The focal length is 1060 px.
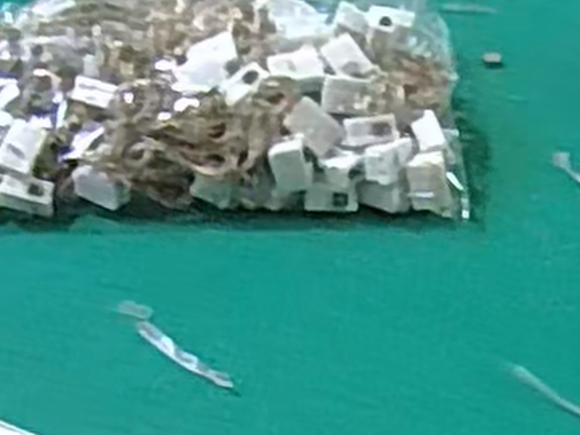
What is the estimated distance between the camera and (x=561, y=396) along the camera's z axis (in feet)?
1.404

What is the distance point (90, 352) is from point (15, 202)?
114 mm

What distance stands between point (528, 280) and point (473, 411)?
92 millimetres

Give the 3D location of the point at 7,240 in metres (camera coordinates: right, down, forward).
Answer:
(-0.145, 0.012, 0.551)

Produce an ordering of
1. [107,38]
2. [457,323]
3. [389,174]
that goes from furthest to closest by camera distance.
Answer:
[107,38]
[389,174]
[457,323]

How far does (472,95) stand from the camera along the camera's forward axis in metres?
0.644

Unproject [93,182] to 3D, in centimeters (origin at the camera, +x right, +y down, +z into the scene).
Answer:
(-10.2, -1.8, 55.3)

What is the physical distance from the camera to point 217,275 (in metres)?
0.511

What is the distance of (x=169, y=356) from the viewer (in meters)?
0.467

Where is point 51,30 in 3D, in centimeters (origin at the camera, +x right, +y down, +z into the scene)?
(-13.2, -10.4, 59.9)

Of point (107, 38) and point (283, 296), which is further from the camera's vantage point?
point (107, 38)

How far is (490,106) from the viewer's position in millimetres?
632

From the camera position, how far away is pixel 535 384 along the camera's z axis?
43.4 cm

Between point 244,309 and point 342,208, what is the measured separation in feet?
0.281

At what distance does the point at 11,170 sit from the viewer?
55.1 centimetres

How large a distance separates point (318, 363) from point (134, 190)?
6.09 inches

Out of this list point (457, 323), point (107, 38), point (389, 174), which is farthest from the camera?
point (107, 38)

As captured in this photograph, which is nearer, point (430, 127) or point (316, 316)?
point (316, 316)

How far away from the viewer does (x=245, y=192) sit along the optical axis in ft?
1.779

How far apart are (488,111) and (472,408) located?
0.817 ft

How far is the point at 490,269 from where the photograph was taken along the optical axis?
0.500m

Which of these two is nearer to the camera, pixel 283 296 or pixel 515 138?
pixel 283 296

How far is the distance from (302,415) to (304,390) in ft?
0.050
